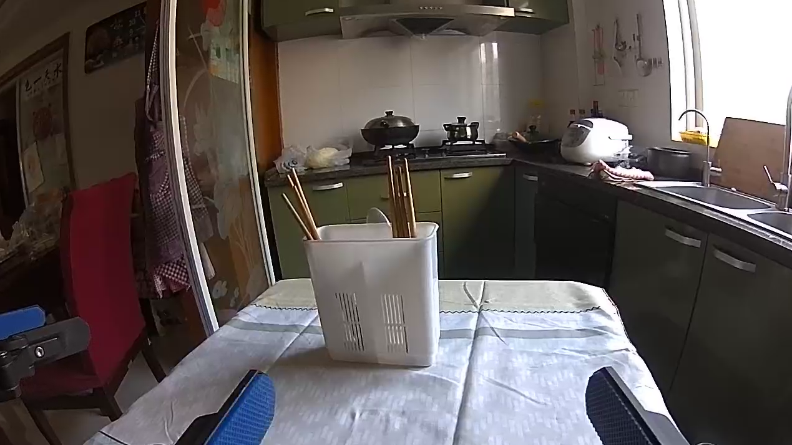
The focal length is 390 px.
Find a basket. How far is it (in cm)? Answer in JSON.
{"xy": [374, 284], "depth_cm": 40.4}
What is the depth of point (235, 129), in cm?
141.3
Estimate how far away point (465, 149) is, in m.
2.063
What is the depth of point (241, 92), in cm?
146.3
